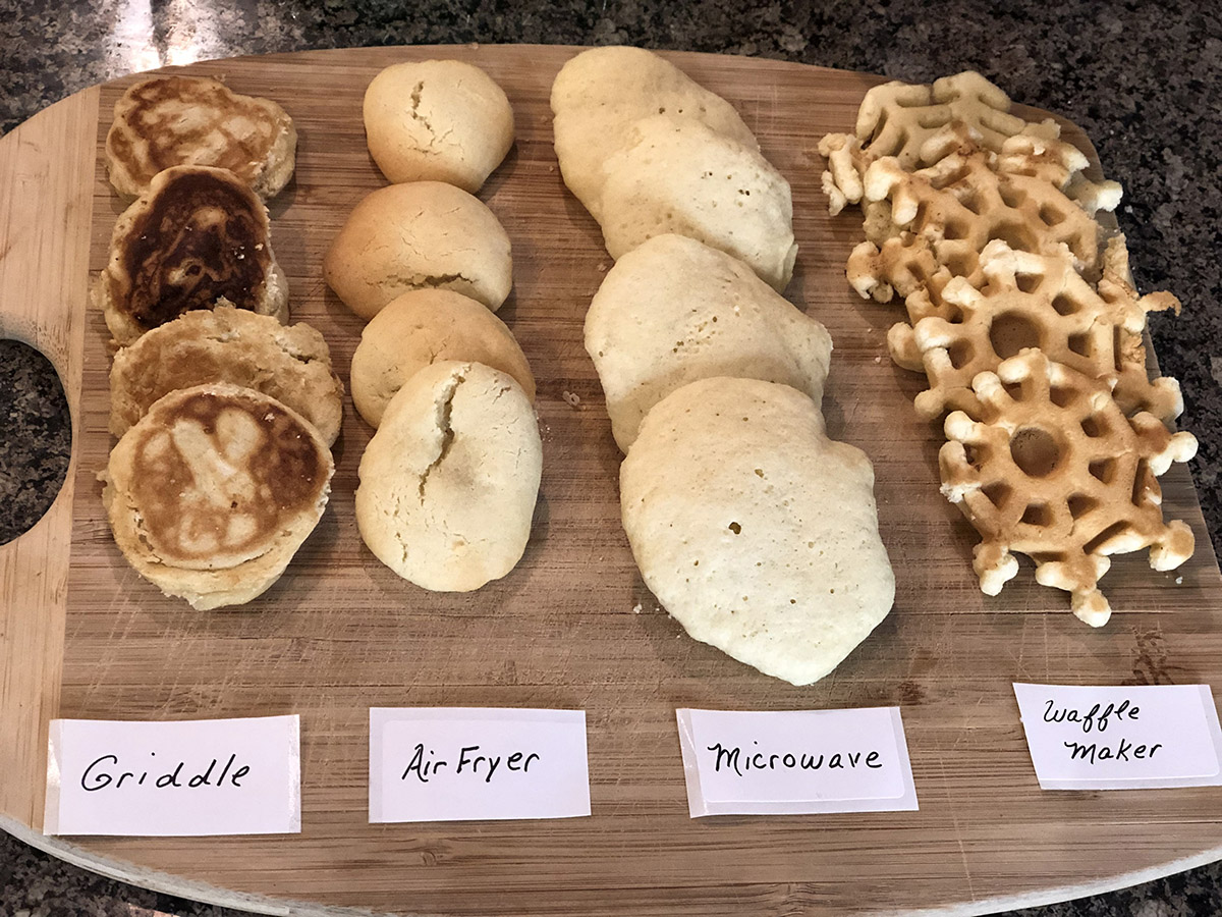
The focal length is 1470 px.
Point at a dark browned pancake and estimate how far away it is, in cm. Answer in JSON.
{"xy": [188, 252], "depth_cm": 52.9}
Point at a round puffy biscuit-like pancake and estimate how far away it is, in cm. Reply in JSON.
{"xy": [757, 527], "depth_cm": 49.5}
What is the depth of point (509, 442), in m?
0.503
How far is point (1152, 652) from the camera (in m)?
0.535
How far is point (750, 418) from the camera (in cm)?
50.5
